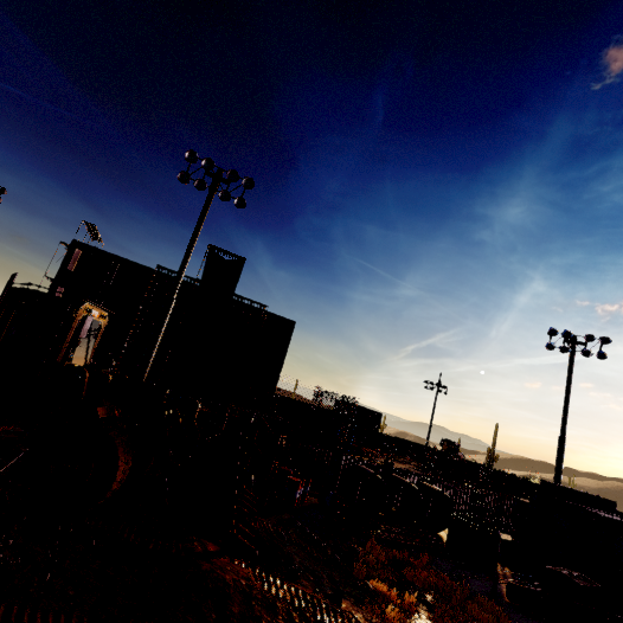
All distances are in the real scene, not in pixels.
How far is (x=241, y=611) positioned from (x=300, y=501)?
8.67 m

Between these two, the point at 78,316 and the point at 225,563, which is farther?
the point at 78,316

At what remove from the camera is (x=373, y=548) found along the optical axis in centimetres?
1158

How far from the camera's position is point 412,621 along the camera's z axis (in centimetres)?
809

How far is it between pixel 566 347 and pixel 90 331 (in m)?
37.6

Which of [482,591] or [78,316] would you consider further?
[482,591]

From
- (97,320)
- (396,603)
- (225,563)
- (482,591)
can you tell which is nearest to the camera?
(225,563)

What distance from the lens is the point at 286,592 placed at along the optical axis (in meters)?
7.16

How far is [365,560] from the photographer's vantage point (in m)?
10.5

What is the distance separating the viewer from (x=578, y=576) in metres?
12.8

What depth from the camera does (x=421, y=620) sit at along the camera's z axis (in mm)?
8419

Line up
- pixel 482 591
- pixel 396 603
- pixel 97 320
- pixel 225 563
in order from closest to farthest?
1. pixel 225 563
2. pixel 396 603
3. pixel 97 320
4. pixel 482 591

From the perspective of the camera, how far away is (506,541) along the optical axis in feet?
56.9

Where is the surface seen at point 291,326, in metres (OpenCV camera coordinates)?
(-2.39, 1.63, 43.16)

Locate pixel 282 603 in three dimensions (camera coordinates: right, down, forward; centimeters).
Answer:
(-55, 523, 694)

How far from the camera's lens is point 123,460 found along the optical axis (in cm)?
792

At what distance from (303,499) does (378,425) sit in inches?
1595

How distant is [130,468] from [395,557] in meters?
7.87

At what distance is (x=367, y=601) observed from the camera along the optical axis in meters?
8.15

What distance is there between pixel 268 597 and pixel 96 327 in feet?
25.9

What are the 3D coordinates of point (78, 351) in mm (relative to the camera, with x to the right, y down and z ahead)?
(-21925, 3689, 34462)

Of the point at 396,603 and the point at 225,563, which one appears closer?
the point at 225,563

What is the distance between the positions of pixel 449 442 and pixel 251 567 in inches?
1934
